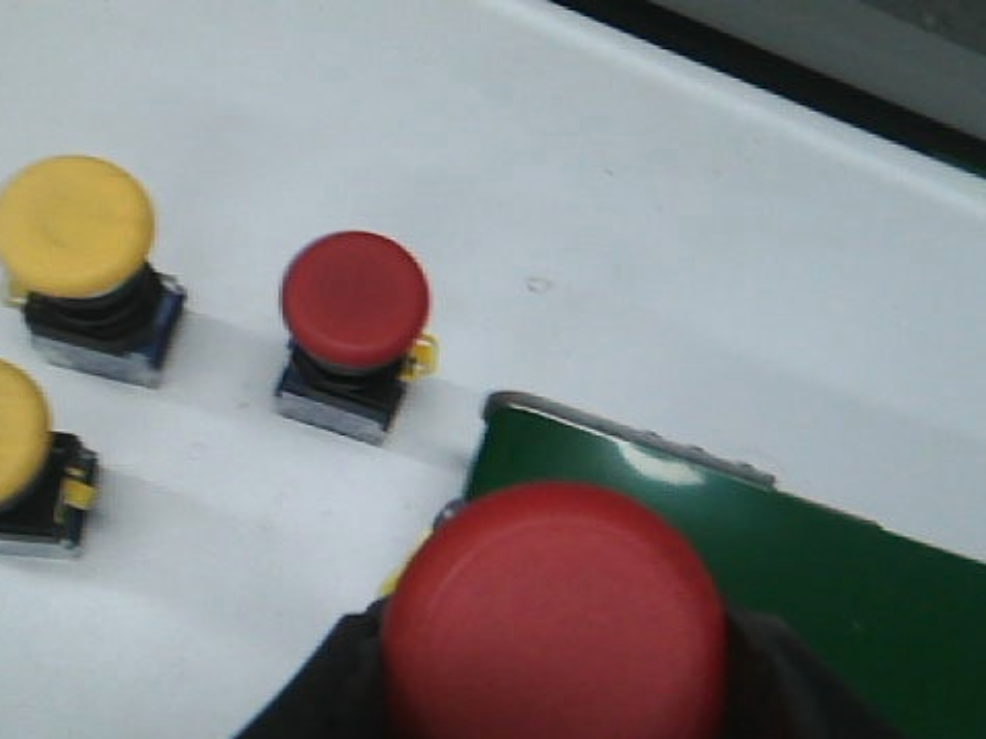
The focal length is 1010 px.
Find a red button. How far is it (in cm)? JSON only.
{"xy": [553, 630], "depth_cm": 11.1}
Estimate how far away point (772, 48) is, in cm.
39.8
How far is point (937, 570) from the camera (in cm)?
27.8
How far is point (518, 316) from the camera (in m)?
0.35
